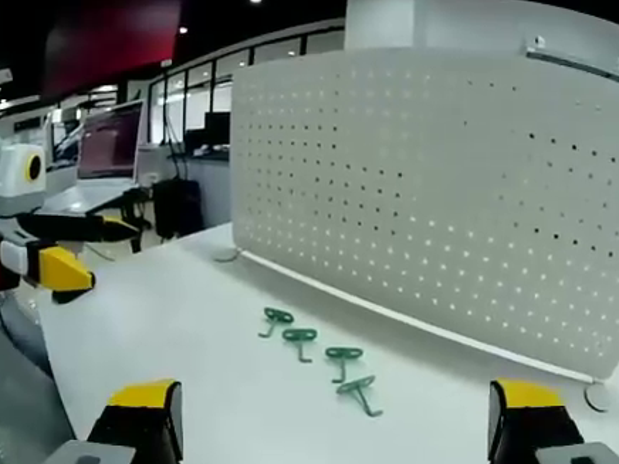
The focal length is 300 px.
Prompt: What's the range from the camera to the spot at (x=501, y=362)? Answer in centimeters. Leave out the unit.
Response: 30.4

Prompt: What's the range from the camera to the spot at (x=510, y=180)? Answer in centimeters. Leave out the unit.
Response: 27.3

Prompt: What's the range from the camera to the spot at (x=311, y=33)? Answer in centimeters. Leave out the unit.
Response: 343.6

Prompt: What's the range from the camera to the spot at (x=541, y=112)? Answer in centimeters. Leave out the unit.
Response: 22.9

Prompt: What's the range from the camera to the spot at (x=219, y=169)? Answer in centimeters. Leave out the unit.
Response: 229.4

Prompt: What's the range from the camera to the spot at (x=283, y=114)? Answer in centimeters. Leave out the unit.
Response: 45.3

